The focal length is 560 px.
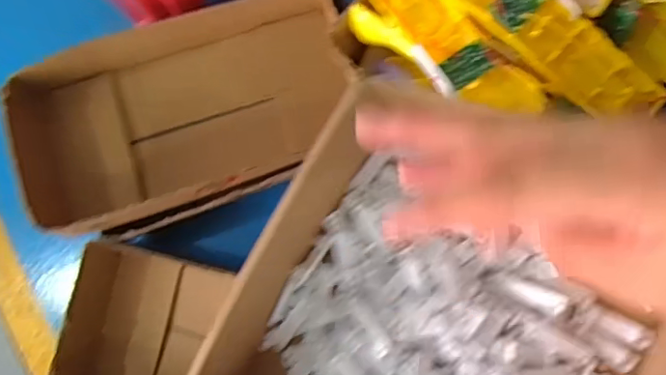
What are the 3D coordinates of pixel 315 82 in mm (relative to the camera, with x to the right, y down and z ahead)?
(-21, -141, 768)

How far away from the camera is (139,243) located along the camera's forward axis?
0.785m

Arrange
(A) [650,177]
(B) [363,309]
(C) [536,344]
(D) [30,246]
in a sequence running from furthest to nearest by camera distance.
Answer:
1. (D) [30,246]
2. (B) [363,309]
3. (C) [536,344]
4. (A) [650,177]

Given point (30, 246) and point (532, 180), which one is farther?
point (30, 246)

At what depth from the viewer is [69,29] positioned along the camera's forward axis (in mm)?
1308

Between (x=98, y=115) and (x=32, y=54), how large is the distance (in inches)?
21.27

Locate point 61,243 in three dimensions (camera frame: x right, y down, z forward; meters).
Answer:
(-0.406, 0.086, 0.899)

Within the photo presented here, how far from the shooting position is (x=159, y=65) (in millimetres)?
789

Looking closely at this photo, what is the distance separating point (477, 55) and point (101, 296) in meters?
0.646

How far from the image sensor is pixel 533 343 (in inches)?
11.00

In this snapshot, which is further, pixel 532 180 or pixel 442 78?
pixel 442 78

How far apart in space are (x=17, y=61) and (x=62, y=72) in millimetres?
474

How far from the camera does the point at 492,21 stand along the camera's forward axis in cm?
36.0

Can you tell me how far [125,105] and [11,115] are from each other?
0.434 feet

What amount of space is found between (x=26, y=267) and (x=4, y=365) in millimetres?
194

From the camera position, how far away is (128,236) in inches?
30.71

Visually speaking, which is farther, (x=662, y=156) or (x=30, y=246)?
(x=30, y=246)

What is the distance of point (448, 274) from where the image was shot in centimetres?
29.3

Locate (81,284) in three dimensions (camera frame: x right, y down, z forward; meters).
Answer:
(-0.325, 0.129, 0.774)

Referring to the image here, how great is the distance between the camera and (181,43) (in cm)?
77.1

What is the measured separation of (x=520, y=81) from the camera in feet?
1.133

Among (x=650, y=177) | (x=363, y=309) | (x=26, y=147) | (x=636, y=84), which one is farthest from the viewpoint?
(x=26, y=147)

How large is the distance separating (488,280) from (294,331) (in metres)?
0.118
